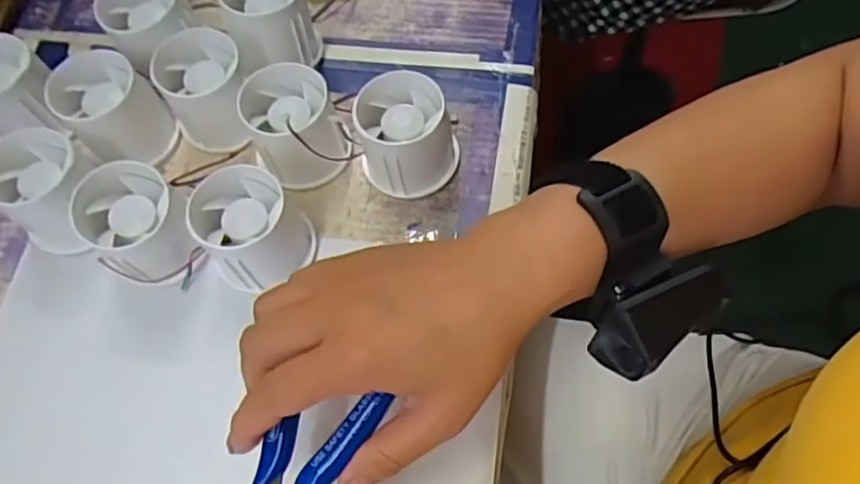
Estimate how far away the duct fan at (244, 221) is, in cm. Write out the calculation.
Endpoints: (208, 175), (288, 278)
Actual span ≈ 7.2 cm
Span in pixels = √((288 − 208)² + (278 − 175)²) = 130 px
Focal length ≈ 610 px
Distance from the camera = focal length × actual span / span in pixels = 610 × 7.2 / 130 = 33.8 cm
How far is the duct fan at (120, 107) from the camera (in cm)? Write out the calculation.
Endpoints: (64, 60), (164, 161)
Actual span ≈ 8.6 cm
Span in pixels = √((164 − 64)² + (161 − 60)²) = 142 px
Distance from the camera = focal length × actual span / span in pixels = 610 × 8.6 / 142 = 36.9 cm
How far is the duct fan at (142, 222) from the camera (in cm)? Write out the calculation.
Endpoints: (71, 222), (186, 222)
Actual span ≈ 6.4 cm
Span in pixels = 186 − 71 = 115 px
Distance from the camera = focal length × actual span / span in pixels = 610 × 6.4 / 115 = 33.9 cm
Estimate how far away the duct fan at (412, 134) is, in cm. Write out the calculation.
Endpoints: (405, 70), (405, 199)
Actual span ≈ 7.6 cm
Span in pixels = 199 − 70 = 129 px
Distance from the camera = focal length × actual span / span in pixels = 610 × 7.6 / 129 = 35.9 cm
